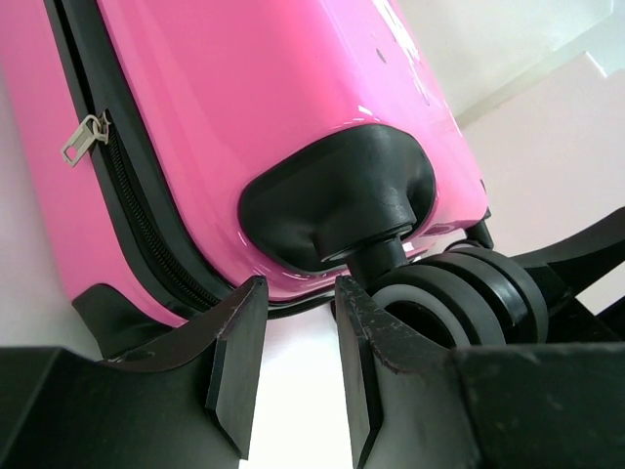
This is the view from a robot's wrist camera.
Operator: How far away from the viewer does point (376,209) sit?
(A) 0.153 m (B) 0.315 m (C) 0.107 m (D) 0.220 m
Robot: A
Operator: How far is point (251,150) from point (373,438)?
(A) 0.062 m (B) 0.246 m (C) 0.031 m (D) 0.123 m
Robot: D
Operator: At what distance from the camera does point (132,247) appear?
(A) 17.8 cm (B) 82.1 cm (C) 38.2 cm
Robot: A
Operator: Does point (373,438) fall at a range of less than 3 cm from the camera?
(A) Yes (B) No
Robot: B
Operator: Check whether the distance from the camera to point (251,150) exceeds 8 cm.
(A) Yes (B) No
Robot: A
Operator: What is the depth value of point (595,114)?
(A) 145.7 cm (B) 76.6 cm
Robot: B
